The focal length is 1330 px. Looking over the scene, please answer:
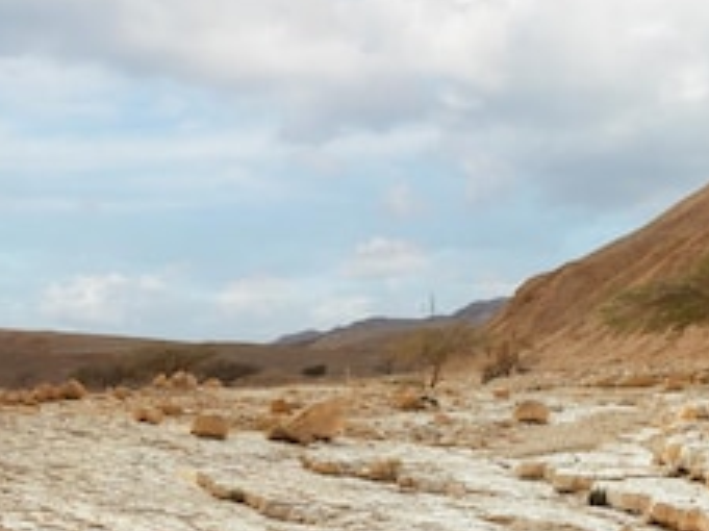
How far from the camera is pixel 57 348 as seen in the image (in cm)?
7824

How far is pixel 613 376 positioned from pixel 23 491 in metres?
20.9

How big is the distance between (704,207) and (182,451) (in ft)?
178

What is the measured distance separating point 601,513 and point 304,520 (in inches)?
97.9

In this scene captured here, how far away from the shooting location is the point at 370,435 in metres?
16.6

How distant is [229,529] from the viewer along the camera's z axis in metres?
9.63

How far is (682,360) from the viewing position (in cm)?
4117

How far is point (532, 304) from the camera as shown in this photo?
59408mm

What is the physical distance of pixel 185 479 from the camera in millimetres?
11780

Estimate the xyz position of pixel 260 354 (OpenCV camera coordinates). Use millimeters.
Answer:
(-5414, 5304, 79404)

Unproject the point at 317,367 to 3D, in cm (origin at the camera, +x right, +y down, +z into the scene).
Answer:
(-176, 500, 6550)

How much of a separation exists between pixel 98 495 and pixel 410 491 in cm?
282

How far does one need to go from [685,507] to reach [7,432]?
703 centimetres

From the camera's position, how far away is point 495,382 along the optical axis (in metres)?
34.4

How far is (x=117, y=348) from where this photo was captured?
81716mm

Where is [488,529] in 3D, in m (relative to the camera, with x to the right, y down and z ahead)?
(1.01, 1.98, 9.87)

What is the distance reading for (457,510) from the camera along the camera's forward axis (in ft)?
35.2
